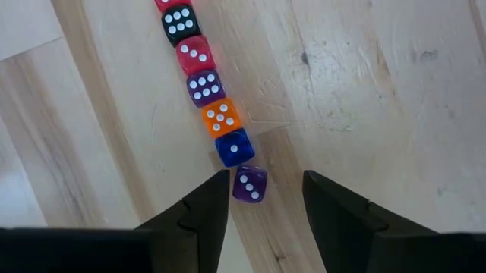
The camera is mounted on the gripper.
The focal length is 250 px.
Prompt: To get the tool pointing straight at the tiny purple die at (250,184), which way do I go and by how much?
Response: 0.8 centimeters to the left, 0.1 centimeters down.

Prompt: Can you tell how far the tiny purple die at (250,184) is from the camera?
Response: Approx. 10.7 centimeters.

